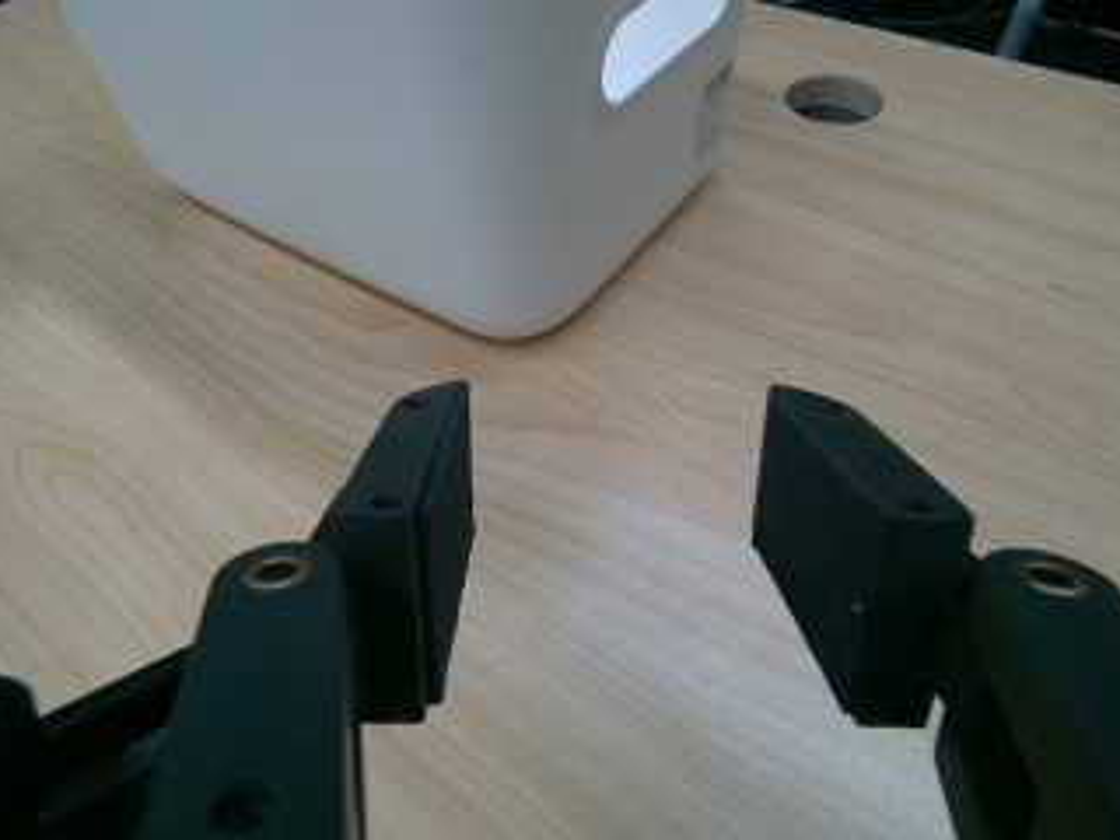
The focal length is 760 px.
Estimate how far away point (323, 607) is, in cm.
6.4
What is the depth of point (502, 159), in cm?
22.3
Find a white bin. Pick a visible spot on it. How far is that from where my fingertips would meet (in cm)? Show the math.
Where the fingertips would meet: at (615, 464), depth ≈ 11.2 cm
White bin: at (460, 145), depth ≈ 22.1 cm
Ahead = object depth − fingertip depth = 22.1 − 11.2 = 10.9 cm
Right of the fingertips ≈ -3.6 cm
Down from the fingertips ≈ -8.6 cm
Straight-line distance = √(ahead² + right² + down²) = √(10.9² + (-3.6)² + (-8.6)²) = 14.3 cm
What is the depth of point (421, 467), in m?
0.081
